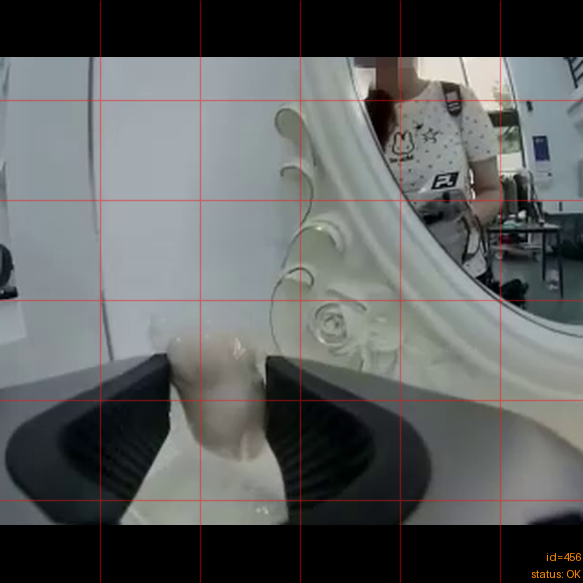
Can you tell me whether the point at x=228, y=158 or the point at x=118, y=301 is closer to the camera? point at x=228, y=158
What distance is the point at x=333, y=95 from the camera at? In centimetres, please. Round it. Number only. 22
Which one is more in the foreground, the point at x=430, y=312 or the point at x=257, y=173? point at x=430, y=312
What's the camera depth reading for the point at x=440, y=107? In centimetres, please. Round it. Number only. 22
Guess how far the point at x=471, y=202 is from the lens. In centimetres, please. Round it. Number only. 23
